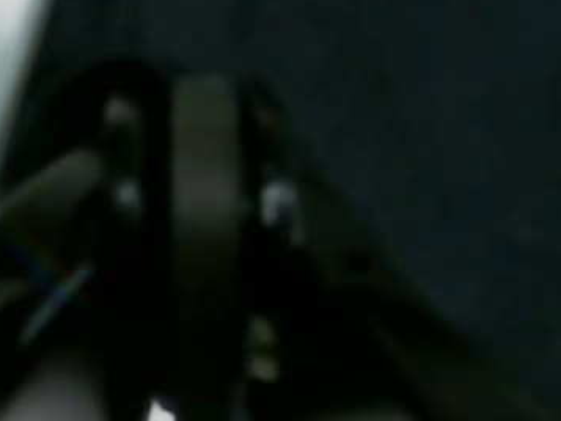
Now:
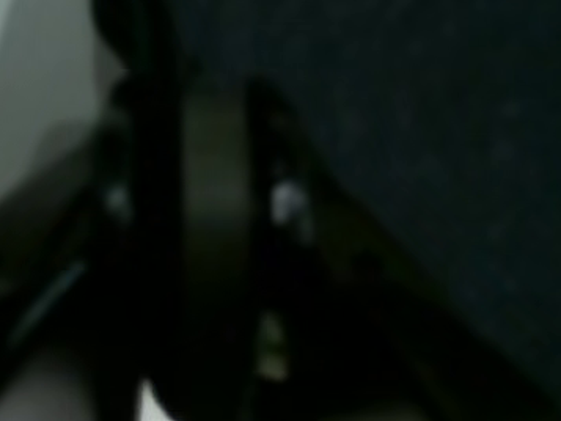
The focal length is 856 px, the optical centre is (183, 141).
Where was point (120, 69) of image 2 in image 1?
out of view
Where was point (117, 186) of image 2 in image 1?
on the gripper
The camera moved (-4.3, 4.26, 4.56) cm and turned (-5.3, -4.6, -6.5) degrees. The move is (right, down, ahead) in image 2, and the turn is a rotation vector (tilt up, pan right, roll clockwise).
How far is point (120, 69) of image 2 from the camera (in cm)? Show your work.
In image 1: out of view, so can't triangulate
Estimated depth ≈ 13.1 cm
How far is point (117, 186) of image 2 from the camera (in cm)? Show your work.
In image 1: it moves with the camera, so can't triangulate
Estimated depth ≈ 9.5 cm
